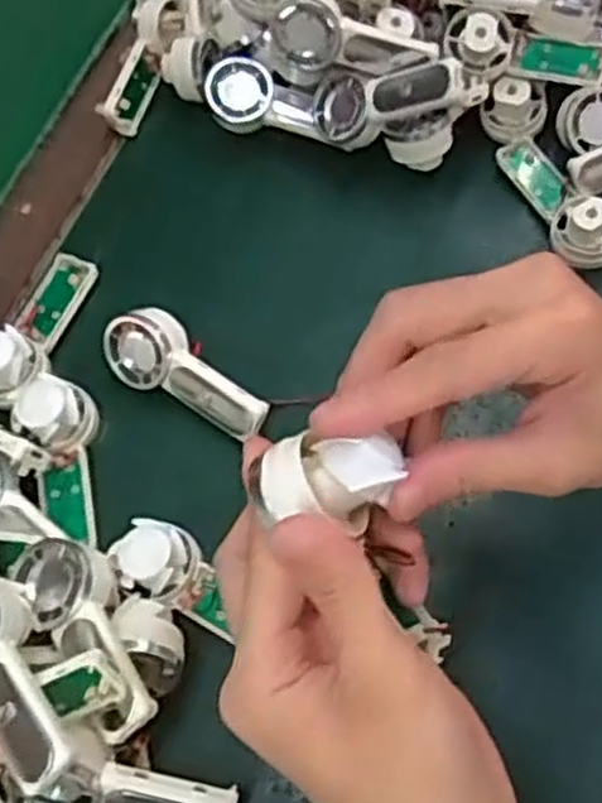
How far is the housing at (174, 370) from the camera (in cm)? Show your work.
Opposite edges: (114, 318), (246, 440)
Physical size ≈ 9.5 cm
Size in pixels = √((246 - 114)² + (440 - 318)²) = 180 px
Focal length ≈ 890 px
Depth = focal length · physical size / size in pixels = 890 · 9.5 / 180 = 47.0 cm
